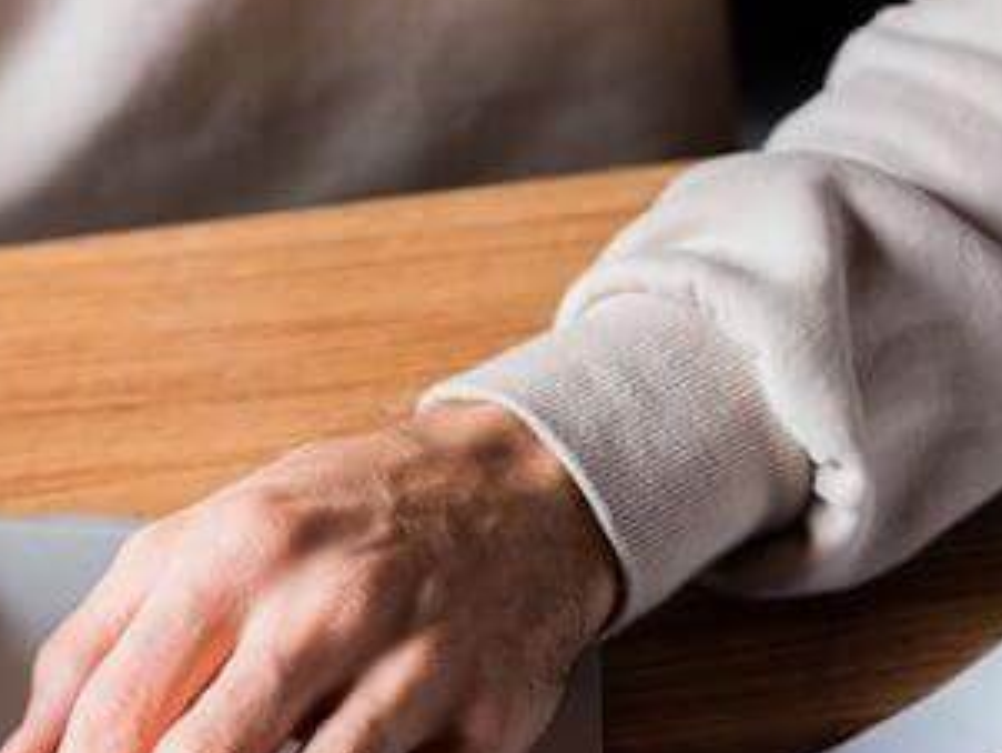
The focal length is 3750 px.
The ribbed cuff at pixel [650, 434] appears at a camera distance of 82.3 cm.
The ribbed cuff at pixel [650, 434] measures 6.6 cm across.
